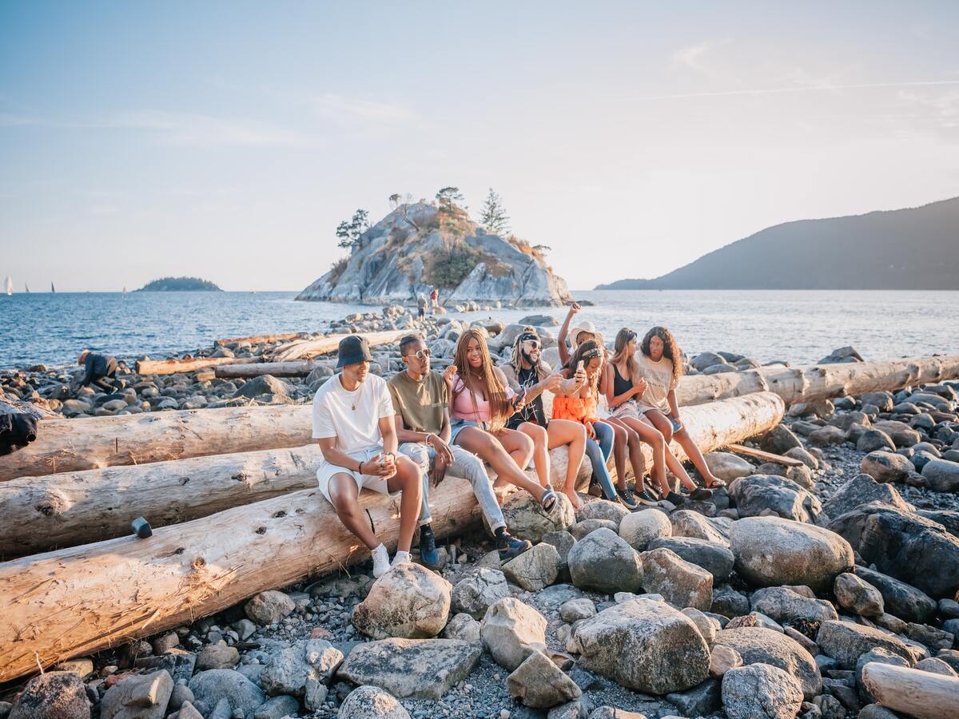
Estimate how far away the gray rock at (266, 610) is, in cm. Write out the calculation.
Opposite edges: (243, 608), (295, 607)
True span ≈ 37.1 cm
Apparent span = sqrt((295 - 243)^2 + (608 - 607)^2) = 52 px
Focal length ≈ 530 px
Depth = focal length * true span / apparent span = 530 * 37.1 / 52 = 378.1 cm
